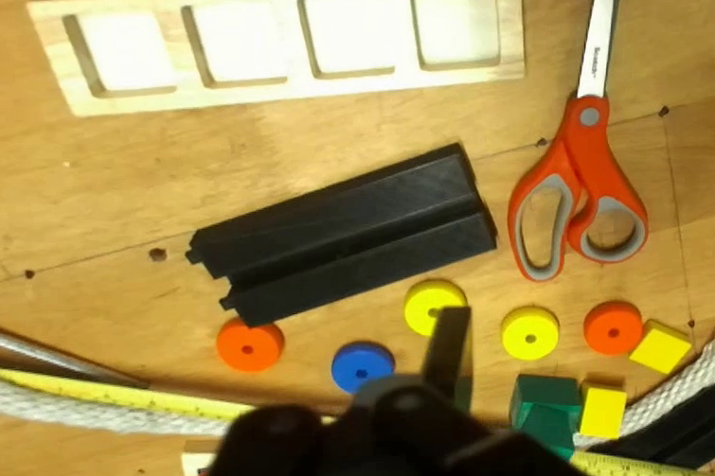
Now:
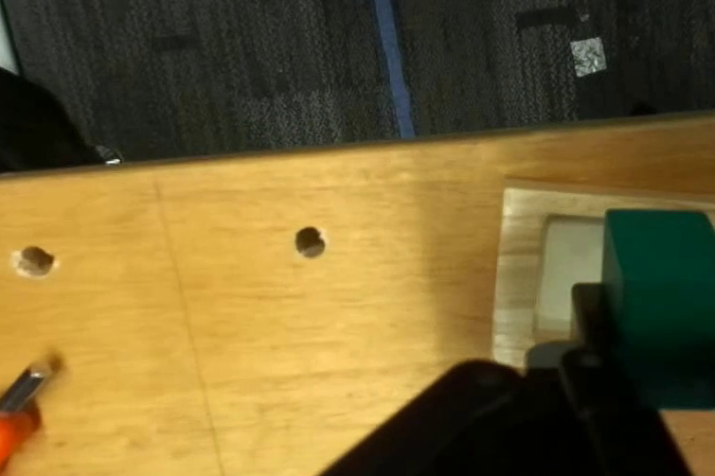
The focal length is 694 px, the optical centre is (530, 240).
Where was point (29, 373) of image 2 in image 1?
out of view
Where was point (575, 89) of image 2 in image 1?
out of view
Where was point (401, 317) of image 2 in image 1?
[19, 96]
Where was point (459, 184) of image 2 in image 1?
[12, 2]
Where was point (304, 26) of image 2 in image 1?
out of view
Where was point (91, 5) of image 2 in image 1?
out of view
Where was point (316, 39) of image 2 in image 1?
out of view
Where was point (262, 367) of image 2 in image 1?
out of view
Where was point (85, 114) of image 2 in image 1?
out of view
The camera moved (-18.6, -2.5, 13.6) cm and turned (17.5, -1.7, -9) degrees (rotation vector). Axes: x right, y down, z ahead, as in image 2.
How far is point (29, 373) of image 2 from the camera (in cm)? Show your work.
In image 1: out of view, so can't triangulate
Estimated depth ~ 20.1 cm
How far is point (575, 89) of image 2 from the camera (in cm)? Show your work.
In image 1: out of view, so can't triangulate
Estimated depth ~ 105.5 cm
